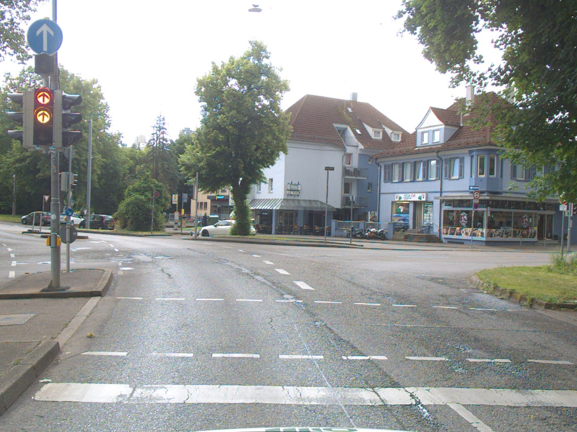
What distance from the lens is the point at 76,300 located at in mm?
9828

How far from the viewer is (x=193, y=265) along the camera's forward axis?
17002 mm

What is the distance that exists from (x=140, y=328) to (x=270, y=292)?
4.29 m

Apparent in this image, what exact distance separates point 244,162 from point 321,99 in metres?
28.0

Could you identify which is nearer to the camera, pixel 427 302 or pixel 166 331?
pixel 166 331

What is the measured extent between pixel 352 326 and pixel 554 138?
9.21 meters

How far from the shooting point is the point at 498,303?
11.2 meters

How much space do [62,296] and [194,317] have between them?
2.97 meters

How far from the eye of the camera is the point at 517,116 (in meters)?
15.2

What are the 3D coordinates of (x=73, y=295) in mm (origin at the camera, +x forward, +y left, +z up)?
(10042, 3718, -1304)

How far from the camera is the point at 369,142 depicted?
201 ft

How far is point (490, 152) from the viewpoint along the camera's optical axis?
1720 inches

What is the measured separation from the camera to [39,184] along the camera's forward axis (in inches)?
2768

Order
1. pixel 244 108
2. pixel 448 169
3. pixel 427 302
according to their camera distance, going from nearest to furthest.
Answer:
pixel 427 302, pixel 244 108, pixel 448 169

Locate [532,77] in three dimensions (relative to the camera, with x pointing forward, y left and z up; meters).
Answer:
(16.53, -6.88, 3.75)

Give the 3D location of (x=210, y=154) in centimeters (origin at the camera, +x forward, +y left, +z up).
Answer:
(3523, 471, 358)

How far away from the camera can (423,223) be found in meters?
50.0

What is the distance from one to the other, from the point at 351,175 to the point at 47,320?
53860mm

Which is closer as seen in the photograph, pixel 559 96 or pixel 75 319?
pixel 75 319

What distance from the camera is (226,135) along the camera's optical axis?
125 feet

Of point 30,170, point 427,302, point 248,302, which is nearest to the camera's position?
point 248,302

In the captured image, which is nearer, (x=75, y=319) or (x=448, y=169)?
(x=75, y=319)

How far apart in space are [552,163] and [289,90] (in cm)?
2017
